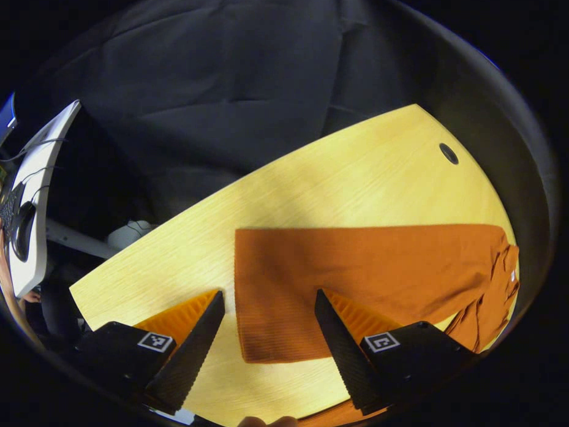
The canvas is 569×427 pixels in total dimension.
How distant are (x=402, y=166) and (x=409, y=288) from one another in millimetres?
162

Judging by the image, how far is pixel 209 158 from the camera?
63.5cm

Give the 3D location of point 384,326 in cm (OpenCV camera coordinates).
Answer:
(5.7, 7.1, 8.2)

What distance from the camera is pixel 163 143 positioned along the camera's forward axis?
0.519 m

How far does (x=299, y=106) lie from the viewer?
459 millimetres

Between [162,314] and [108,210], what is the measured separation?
3.104ft

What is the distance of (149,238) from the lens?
0.134 meters

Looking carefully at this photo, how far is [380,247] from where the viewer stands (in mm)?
156

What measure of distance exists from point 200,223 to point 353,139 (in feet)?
0.647

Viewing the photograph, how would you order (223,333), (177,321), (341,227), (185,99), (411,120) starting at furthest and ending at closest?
(185,99) → (411,120) → (341,227) → (223,333) → (177,321)

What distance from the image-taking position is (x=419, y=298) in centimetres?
13.8

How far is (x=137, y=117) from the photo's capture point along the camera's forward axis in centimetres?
38.0

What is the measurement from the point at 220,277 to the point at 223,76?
1.590 feet

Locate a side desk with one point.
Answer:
(38,223)

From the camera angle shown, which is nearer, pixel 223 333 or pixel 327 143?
pixel 223 333

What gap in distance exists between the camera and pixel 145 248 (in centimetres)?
13.0

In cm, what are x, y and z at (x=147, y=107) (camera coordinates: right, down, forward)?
(-36.5, -33.1, 36.0)
